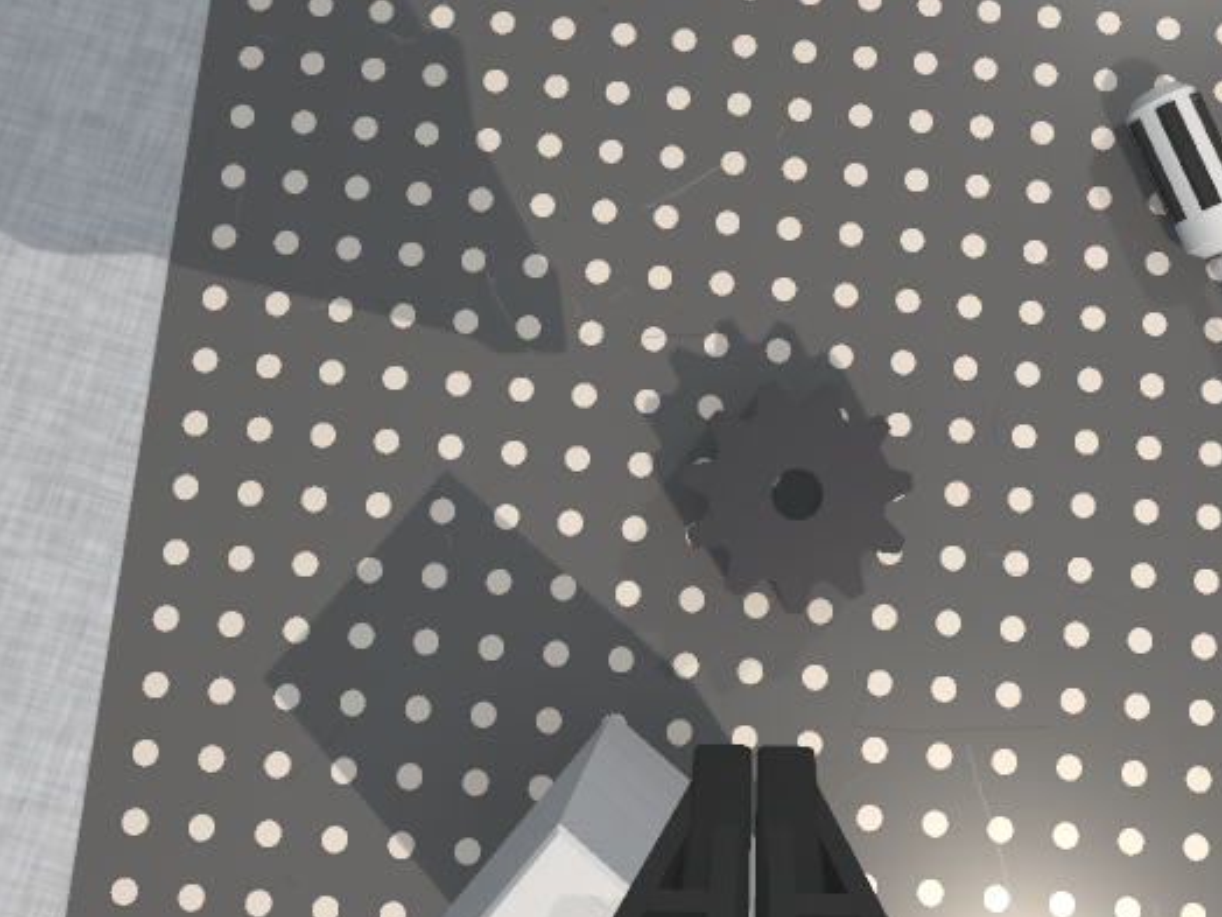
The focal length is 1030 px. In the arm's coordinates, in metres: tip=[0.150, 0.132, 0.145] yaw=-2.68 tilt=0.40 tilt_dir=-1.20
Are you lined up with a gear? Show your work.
Gear: pixel (836, 514)
Spot straight below the gripper: (738, 655)
Offset right in the image ≈ 0.020 m
Offset up in the image ≈ 0.034 m
Image right, in the arm's axes = (cos(yaw), sin(yaw)) = (cos(-2.68), sin(-2.68)) = (-0.895, -0.445)
Image up, in the arm's axes = (-sin(yaw), cos(yaw)) = (0.445, -0.895)
Move = offset right · image right + offset up · image up = 0.020 · (-0.895, -0.445) + 0.034 · (0.445, -0.895) = (-0.003, -0.039) m
Target = tip + move = (0.150, 0.132) + (-0.003, -0.039) = (0.147, 0.093) m
Length of the move = √((-0.003)² + (-0.039)²) = 0.039 m
Lined up (within 0.02 m)? 0.039 ≥ 0.02, so no
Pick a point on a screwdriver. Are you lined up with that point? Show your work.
Screwdriver: pixel (1216, 225)
Spot straight below the gripper: (738, 655)
Offset right in the image ≈ 0.107 m
Offset up in the image ≈ 0.100 m
Image right, in the arm's axes = (cos(yaw), sin(yaw)) = (cos(-2.68), sin(-2.68)) = (-0.895, -0.445)
Image up, in the arm's axes = (-sin(yaw), cos(yaw)) = (0.445, -0.895)
Move = offset right · image right + offset up · image up = 0.107 · (-0.895, -0.445) + 0.100 · (0.445, -0.895) = (-0.051, -0.137) m
Target = tip + move = (0.150, 0.132) + (-0.051, -0.137) = (0.099, -0.005) m
Length of the move = √((-0.051)² + (-0.137)²) = 0.146 m
Lined up (within 0.02 m)? 0.146 ≥ 0.02, so no
